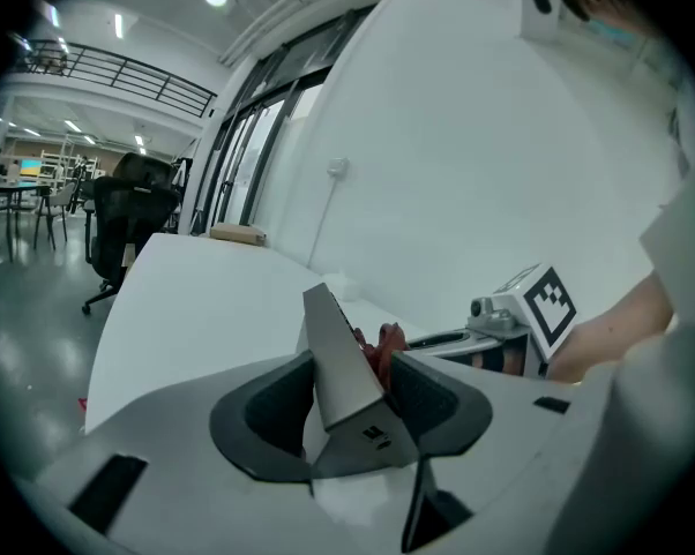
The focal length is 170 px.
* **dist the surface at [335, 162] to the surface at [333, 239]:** 380 mm
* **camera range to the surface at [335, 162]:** 728 mm
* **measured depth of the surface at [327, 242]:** 772 mm
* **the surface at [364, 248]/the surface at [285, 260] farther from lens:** the surface at [285, 260]
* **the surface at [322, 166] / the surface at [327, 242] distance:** 412 mm
